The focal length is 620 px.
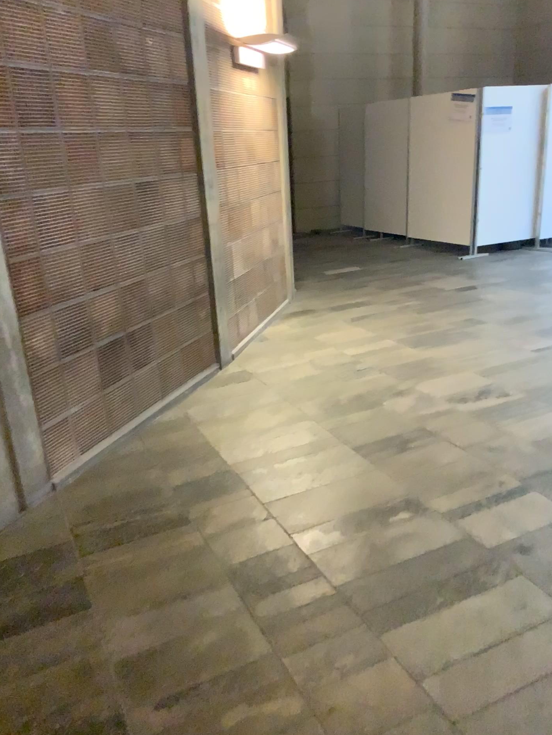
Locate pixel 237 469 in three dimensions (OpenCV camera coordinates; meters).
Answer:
(-0.19, 0.49, 3.00)

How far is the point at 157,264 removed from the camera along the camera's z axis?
356 cm

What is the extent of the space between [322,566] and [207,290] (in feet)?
7.65

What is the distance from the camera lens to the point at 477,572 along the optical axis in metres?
2.19

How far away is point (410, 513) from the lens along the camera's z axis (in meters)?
2.56

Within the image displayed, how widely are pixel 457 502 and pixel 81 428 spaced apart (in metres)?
1.79

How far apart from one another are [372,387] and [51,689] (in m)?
2.54

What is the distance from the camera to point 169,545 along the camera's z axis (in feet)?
7.99

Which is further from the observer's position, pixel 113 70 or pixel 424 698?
pixel 113 70

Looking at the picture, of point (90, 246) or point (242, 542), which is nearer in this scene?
point (242, 542)

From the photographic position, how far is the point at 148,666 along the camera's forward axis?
1873 mm

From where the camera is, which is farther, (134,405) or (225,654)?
(134,405)

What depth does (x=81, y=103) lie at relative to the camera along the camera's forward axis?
9.40 feet

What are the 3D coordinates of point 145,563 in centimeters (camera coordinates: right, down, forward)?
(-49, 73, 234)

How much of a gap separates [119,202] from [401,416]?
1882 mm

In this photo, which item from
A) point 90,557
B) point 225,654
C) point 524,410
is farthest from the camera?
point 524,410

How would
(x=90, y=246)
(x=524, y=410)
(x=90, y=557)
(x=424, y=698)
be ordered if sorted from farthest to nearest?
(x=524, y=410) → (x=90, y=246) → (x=90, y=557) → (x=424, y=698)

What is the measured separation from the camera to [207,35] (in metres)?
3.97

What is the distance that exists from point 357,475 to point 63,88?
85.8 inches

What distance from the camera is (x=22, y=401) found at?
2.64 m

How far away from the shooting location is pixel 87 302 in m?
3.02

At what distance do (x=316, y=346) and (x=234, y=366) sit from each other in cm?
69

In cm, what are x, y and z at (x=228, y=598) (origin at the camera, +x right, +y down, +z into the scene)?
(-16, 79, 213)
